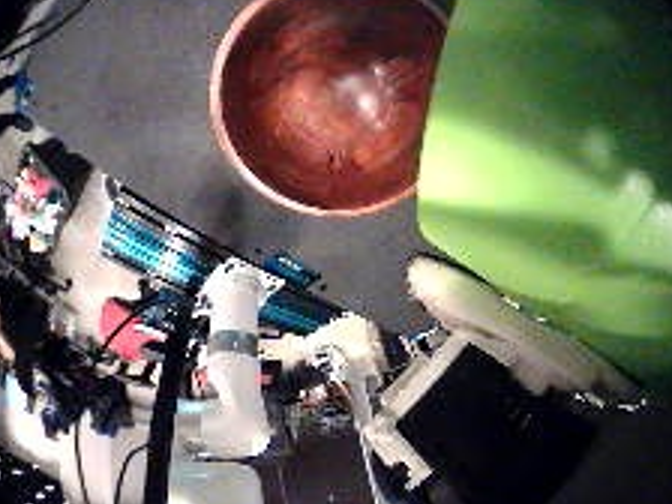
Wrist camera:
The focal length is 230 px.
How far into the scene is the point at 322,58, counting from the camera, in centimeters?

~16.2 centimeters

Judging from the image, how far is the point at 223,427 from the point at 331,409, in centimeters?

~379.2 centimeters

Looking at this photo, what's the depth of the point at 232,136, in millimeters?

~142 millimeters

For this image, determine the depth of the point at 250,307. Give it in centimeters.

~42.4 centimeters

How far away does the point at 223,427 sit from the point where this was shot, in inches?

~10.3 inches

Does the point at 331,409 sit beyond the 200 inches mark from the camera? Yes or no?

no

